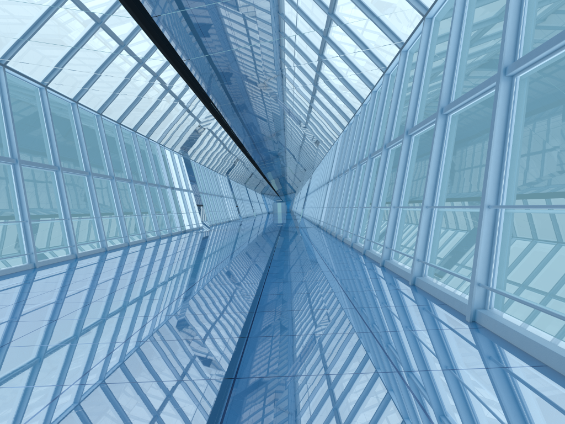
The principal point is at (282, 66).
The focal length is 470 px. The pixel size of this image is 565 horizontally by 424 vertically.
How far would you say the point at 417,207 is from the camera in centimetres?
663

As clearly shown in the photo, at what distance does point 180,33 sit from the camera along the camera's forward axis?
7136 millimetres

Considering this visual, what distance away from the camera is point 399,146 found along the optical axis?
22.3m

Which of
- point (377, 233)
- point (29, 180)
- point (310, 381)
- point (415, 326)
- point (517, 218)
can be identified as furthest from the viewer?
point (29, 180)

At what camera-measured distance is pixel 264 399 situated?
2.55 meters

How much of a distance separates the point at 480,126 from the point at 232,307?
28156mm

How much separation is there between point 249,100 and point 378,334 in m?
8.83

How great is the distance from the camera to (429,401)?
8.03 feet

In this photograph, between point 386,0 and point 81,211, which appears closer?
point 386,0

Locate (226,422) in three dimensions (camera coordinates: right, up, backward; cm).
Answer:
(-27, -175, -229)

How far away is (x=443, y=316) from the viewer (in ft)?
14.0

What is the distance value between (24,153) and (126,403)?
36469 mm

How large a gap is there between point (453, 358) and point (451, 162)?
77.9 feet

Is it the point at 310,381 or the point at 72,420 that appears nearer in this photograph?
the point at 72,420

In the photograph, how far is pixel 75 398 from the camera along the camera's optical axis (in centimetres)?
267

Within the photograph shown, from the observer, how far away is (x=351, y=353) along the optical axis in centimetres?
329

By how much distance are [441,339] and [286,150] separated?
71.2ft

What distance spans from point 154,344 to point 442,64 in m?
30.1

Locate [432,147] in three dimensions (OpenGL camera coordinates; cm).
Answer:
(206, -112, -641)

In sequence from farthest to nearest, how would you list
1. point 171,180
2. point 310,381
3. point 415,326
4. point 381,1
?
point 171,180, point 381,1, point 415,326, point 310,381

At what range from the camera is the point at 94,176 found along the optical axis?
1460cm

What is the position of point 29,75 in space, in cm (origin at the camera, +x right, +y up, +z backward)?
(-638, -24, -1177)

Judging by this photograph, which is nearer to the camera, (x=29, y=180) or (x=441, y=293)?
(x=441, y=293)
